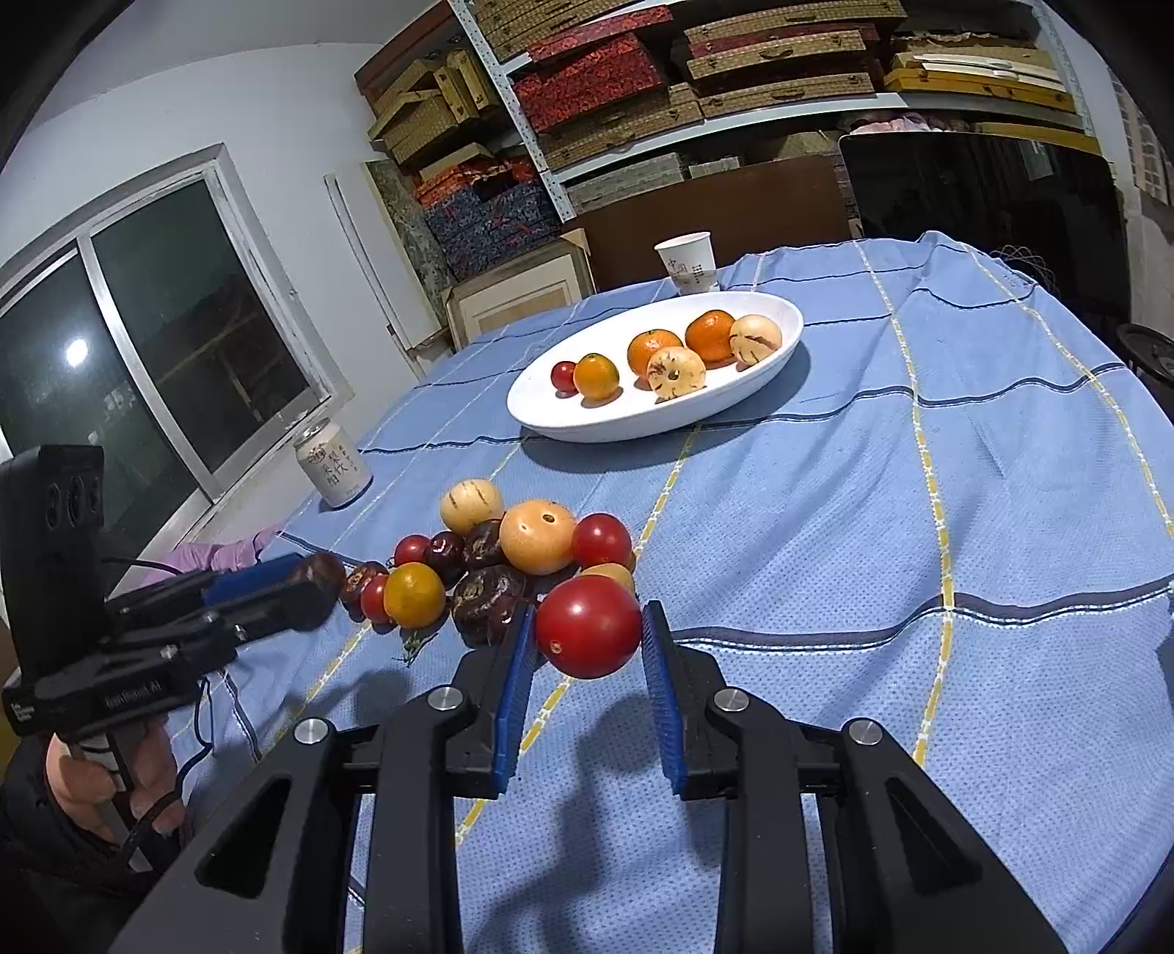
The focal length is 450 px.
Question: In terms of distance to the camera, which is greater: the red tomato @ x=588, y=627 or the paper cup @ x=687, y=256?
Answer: paper cup

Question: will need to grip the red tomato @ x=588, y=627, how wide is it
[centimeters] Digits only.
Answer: 2.7

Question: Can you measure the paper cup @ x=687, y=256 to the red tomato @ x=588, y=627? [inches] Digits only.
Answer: 20.0

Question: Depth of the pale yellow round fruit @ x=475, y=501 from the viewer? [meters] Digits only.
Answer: 0.276

